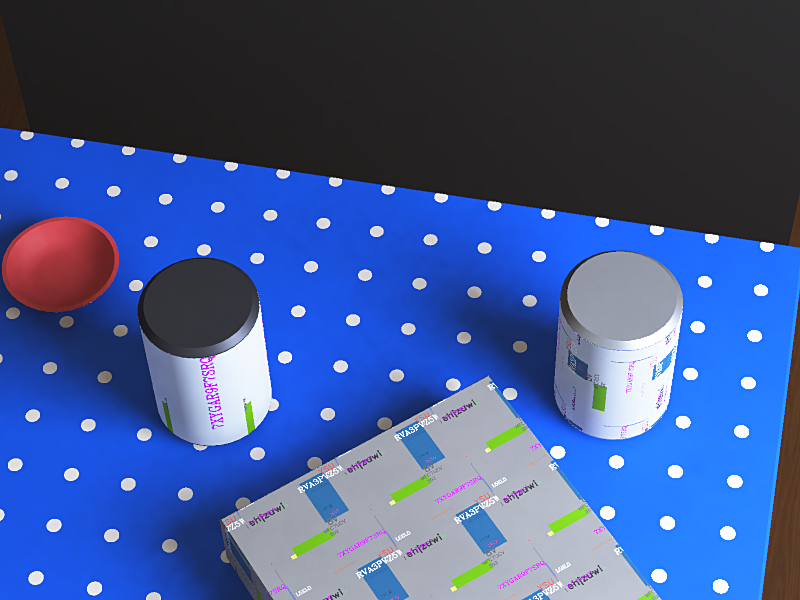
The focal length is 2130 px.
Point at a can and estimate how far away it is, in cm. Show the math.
Location: (616, 344)
Endpoints: (557, 337), (675, 352)
Apparent size = √((675 - 557)² + (352 - 337)²) = 119 px
Actual size ≈ 7.2 cm
Distance from the camera = focal length × actual size / apparent size = 2130 × 7.2 / 119 = 128.9 cm
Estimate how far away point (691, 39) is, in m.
1.778
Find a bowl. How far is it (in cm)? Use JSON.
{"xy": [60, 264], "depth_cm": 143.7}
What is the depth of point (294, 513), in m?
1.272
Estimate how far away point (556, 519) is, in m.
1.265
